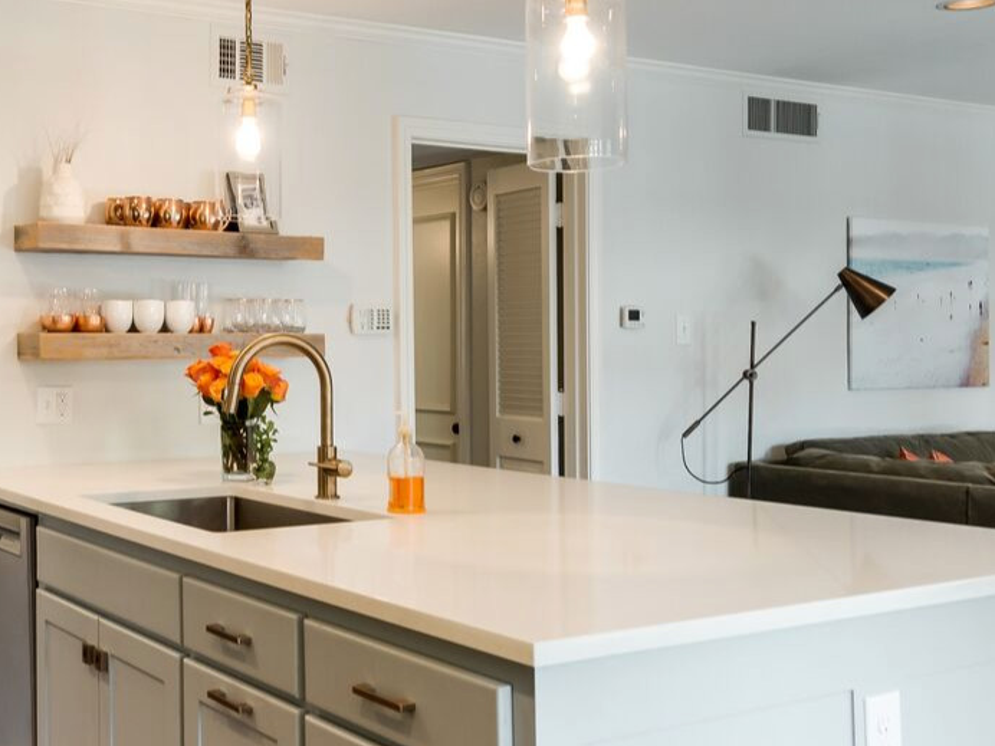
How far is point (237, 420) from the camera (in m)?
3.548
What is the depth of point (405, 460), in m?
2.801
